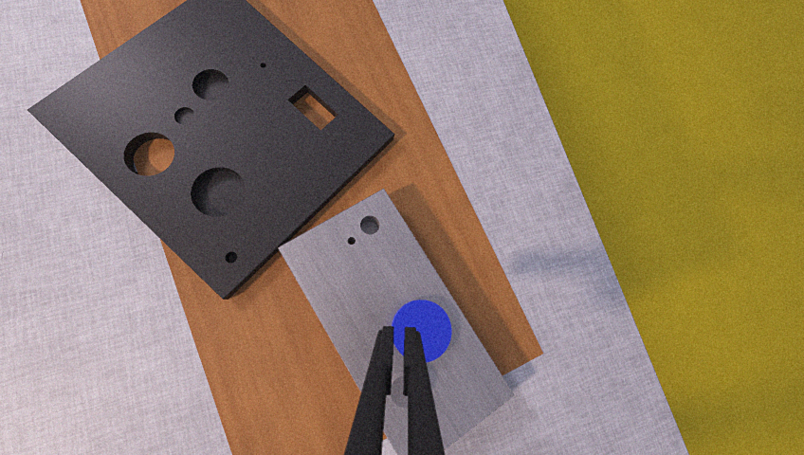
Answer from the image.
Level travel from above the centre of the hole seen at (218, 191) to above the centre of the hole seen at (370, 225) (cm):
12.0 centimetres
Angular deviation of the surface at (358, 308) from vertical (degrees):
90 deg
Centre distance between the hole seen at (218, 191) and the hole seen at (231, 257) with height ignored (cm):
5.3 centimetres
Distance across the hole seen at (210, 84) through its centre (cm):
2.8 centimetres
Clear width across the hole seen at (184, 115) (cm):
1.5 centimetres
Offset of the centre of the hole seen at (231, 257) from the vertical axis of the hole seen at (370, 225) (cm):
10.5 centimetres
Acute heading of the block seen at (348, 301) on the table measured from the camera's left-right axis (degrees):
58 deg
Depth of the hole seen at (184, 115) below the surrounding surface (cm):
0.4 centimetres
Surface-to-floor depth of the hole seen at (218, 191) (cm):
0.8 centimetres
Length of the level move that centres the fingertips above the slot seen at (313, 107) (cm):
18.9 centimetres
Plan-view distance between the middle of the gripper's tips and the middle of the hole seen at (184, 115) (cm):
23.1 centimetres
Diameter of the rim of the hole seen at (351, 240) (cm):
0.6 centimetres
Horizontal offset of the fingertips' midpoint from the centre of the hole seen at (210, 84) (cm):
24.2 centimetres
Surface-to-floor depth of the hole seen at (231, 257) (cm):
0.7 centimetres
